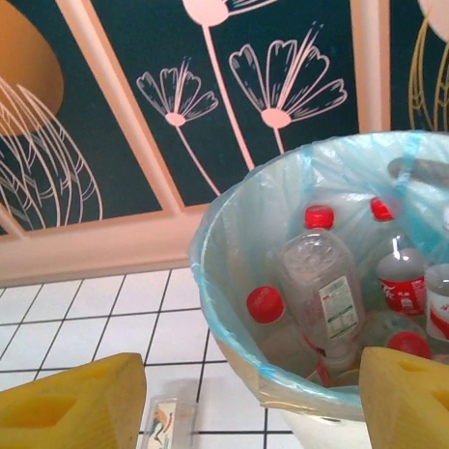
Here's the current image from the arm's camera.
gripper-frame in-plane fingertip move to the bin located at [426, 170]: 17.1 centimeters to the right / 3.7 centimeters down
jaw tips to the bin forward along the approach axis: 27.9 centimeters
